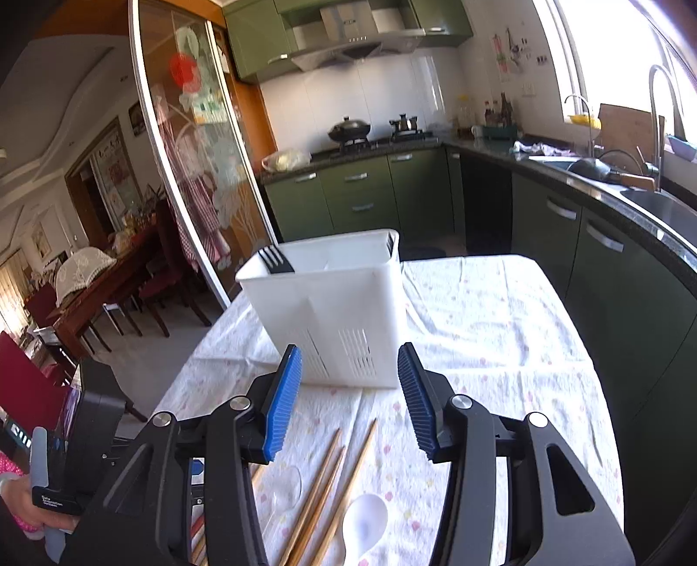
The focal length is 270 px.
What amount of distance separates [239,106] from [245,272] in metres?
1.998

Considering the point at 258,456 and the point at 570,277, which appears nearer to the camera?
the point at 258,456

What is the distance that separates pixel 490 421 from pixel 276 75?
2.519 meters

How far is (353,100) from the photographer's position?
1.855m

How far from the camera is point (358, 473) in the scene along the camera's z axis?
8.18 inches

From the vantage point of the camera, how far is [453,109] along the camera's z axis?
1809mm

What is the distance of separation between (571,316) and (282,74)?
249.6 centimetres

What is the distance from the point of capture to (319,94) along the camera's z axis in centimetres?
183.4

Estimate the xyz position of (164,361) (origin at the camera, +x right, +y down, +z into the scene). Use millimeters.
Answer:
(-1341, 544, 1598)

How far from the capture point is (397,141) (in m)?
1.742

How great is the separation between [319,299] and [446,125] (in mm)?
2307

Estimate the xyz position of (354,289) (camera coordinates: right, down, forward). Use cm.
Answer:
(0.6, 0.1, 20.7)

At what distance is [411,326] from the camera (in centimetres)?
35.7

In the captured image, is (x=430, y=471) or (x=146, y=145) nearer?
(x=430, y=471)

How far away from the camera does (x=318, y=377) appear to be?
30.0cm

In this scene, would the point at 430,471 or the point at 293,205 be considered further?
the point at 293,205

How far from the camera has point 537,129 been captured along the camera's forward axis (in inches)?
43.83

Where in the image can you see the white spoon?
[363,522]

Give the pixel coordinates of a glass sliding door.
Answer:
(191, 174)
